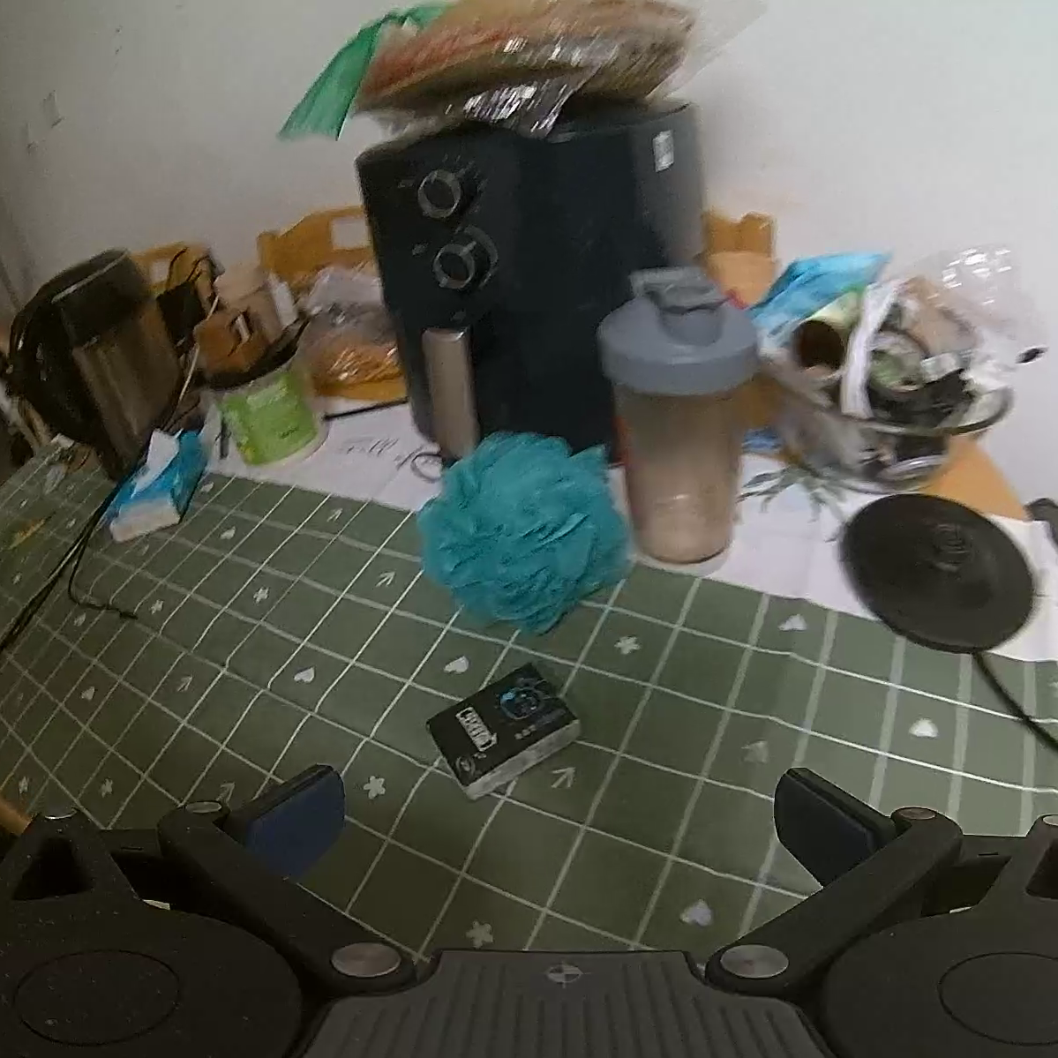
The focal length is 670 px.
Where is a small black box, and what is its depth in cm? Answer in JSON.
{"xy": [504, 729], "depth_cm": 35.2}
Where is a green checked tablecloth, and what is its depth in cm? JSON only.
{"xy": [261, 619], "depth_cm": 47.1}
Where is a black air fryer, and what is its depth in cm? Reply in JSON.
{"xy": [517, 274], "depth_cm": 40.5}
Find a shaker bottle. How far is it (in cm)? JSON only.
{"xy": [682, 424], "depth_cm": 35.4}
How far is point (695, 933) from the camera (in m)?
0.29
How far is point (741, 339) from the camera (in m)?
0.32
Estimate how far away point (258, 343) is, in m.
0.53
